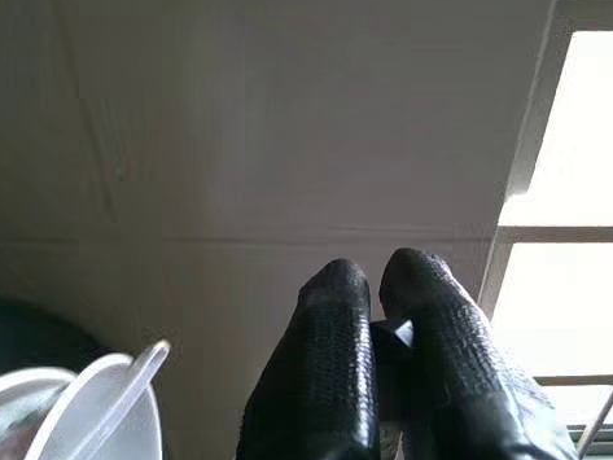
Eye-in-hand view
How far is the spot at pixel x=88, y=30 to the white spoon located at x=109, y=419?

Approximately 0.177 m.

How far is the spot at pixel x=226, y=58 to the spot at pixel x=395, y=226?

Approximately 0.141 m.

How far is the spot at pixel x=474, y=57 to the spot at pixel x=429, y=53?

Approximately 0.024 m.

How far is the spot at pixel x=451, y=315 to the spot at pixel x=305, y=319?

Approximately 0.020 m.

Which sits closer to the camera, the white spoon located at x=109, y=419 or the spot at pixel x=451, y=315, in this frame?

Pretty sure it's the spot at pixel x=451, y=315.

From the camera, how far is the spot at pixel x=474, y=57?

0.264 m or so.

